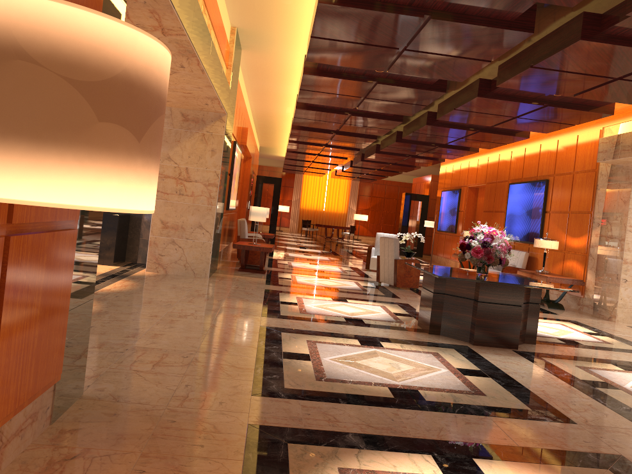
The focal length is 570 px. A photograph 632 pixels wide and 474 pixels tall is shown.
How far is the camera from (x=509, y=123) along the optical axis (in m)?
10.2

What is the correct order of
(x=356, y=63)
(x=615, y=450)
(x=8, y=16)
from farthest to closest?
1. (x=356, y=63)
2. (x=615, y=450)
3. (x=8, y=16)

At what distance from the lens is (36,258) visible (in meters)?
2.46

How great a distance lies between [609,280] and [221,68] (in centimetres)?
747

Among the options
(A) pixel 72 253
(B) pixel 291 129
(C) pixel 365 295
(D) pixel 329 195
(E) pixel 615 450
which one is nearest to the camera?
(A) pixel 72 253

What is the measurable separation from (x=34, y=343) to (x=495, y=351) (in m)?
4.90

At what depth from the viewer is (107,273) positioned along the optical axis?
28.6ft

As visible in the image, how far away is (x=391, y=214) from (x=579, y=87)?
88.3 ft

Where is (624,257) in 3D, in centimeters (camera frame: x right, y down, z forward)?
(523, 34, 962)

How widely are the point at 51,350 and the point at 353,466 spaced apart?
161 centimetres

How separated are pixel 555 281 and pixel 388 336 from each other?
17.5 feet

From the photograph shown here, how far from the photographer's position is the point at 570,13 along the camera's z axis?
7.11 m

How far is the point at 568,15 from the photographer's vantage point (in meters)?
7.21

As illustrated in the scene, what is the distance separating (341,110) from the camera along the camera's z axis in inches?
441

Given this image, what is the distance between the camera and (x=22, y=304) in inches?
93.6

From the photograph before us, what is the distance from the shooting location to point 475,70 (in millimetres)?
7083

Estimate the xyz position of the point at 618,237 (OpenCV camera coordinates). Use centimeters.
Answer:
(523, 0, 982)

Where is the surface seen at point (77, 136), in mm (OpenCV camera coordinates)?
(-229, -96, 542)

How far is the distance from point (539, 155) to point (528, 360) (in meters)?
8.28

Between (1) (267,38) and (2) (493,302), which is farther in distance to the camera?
(1) (267,38)

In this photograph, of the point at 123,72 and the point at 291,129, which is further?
the point at 291,129

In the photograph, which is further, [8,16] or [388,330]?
[388,330]

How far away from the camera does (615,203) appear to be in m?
9.99
